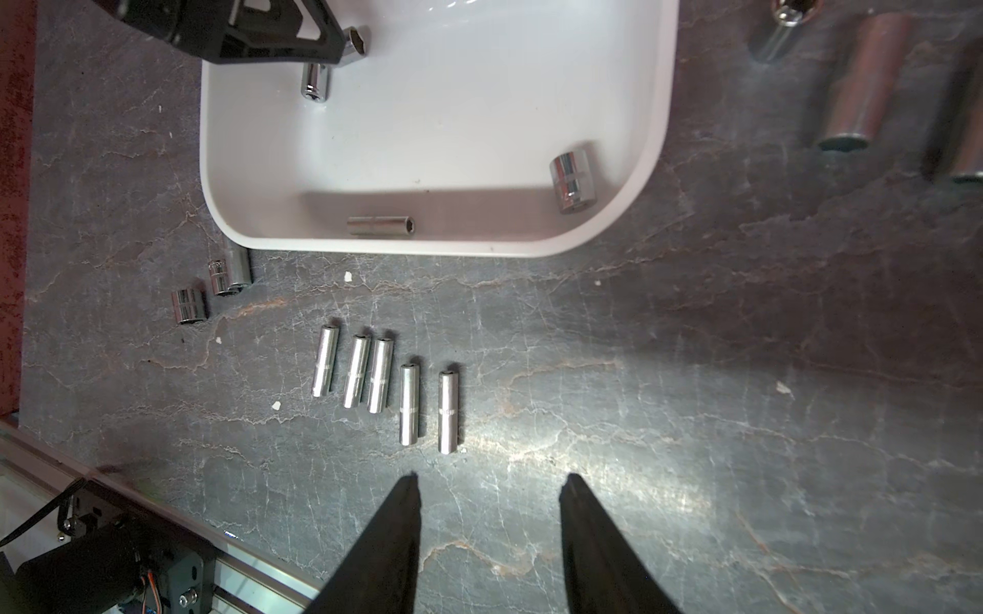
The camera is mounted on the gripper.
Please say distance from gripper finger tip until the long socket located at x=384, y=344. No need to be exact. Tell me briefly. 6 inches from the fingertips.
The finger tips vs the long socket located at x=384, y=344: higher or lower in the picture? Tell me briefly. The finger tips are lower in the picture.
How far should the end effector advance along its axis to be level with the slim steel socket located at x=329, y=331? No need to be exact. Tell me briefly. Approx. 6 inches.
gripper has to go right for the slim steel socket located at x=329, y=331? no
